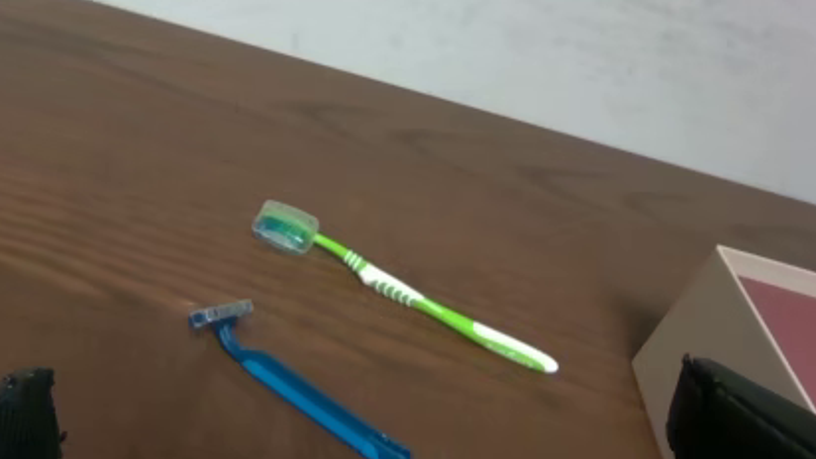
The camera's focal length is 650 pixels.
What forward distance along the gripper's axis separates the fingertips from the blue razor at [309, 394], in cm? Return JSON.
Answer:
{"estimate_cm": 14}
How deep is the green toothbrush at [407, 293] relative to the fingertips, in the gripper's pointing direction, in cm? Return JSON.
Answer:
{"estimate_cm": 22}
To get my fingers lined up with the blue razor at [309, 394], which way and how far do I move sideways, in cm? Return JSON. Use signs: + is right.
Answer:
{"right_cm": -2}
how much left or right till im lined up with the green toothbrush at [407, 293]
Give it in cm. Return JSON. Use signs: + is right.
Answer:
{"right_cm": 3}
